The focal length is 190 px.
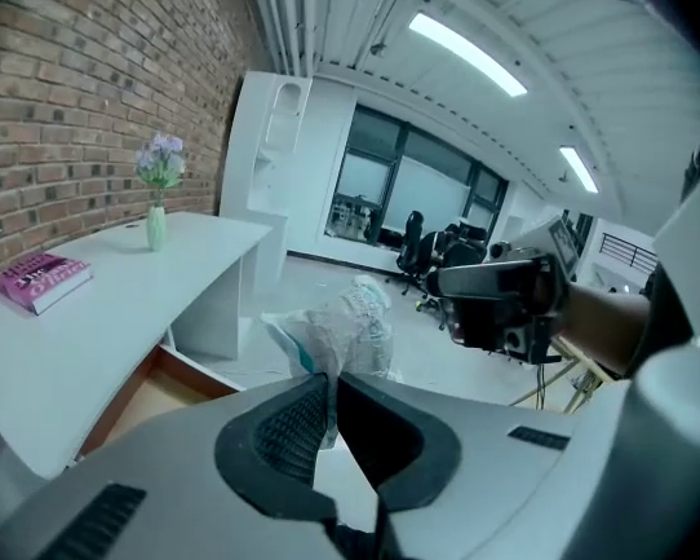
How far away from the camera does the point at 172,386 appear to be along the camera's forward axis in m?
0.346

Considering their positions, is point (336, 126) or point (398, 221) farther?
point (398, 221)

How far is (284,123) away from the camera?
1.330m

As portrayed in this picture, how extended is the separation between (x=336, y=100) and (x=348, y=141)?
691mm

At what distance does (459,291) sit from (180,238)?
85.1 centimetres

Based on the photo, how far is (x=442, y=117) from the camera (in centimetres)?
255.9

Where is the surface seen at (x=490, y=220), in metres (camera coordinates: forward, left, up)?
(3.900, -3.191, 1.326)

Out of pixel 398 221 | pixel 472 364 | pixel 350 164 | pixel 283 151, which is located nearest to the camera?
pixel 283 151

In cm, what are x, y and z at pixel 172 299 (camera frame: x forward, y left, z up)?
(29.7, 35.0, -4.0)

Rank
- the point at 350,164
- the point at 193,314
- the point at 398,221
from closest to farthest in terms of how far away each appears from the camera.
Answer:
the point at 193,314, the point at 350,164, the point at 398,221

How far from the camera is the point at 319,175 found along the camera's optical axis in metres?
2.749

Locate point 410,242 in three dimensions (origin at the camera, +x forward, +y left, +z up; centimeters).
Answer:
(292.0, -91.9, 56.8)

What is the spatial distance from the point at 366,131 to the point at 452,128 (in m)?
1.483

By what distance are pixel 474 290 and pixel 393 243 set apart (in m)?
3.672

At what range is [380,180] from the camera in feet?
10.620

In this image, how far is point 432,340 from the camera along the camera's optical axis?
77.57 inches

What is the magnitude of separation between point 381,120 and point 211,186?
9.841ft

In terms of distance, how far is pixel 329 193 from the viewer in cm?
289.8

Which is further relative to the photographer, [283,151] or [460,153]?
[460,153]

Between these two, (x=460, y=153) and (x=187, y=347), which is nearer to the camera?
(x=187, y=347)

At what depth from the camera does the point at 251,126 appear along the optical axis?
4.099ft

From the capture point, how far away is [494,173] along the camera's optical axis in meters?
3.510

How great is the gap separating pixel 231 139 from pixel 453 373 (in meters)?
2.806
